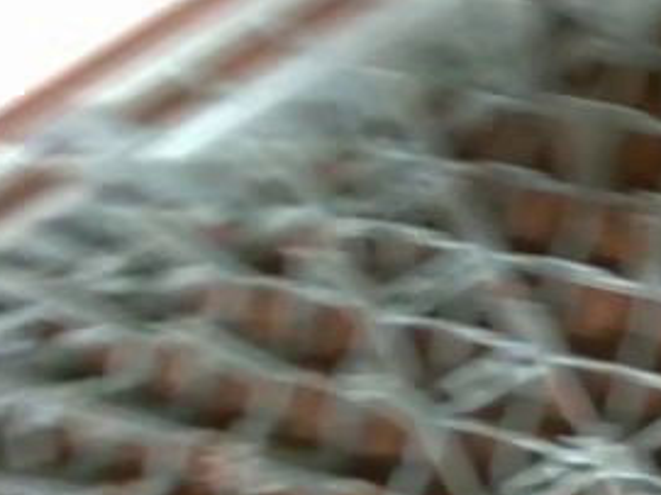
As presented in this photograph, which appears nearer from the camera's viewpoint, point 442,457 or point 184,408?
point 442,457

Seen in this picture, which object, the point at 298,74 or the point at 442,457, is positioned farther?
the point at 298,74

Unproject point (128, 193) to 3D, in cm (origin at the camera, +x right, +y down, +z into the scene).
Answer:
(-8.8, -2.3, 38.3)

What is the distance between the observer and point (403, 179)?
0.372m

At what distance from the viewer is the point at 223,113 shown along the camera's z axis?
0.360m

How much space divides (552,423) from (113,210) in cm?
21.8

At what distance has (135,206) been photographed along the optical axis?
1.280ft

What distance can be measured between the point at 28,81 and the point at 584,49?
31.2 centimetres

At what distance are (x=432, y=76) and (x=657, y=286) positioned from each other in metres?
0.137

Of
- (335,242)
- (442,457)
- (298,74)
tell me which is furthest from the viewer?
(335,242)

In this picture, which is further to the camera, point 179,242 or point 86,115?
point 179,242

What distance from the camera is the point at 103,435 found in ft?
1.272

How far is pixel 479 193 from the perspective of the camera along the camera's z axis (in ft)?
1.172

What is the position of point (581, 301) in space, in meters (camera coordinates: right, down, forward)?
(0.106, 0.022, 0.323)

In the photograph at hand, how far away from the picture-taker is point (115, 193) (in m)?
0.381

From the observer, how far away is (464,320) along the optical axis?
337mm

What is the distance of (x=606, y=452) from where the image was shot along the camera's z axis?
293 mm

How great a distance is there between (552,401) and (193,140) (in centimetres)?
18.8

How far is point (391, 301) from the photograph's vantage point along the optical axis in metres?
0.354

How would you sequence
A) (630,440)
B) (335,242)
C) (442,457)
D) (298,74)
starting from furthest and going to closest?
(335,242)
(298,74)
(442,457)
(630,440)

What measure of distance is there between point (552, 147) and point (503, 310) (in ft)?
0.264

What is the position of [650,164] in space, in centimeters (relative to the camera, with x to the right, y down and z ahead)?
(13.9, -3.7, 33.0)

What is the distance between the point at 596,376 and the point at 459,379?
5.7cm
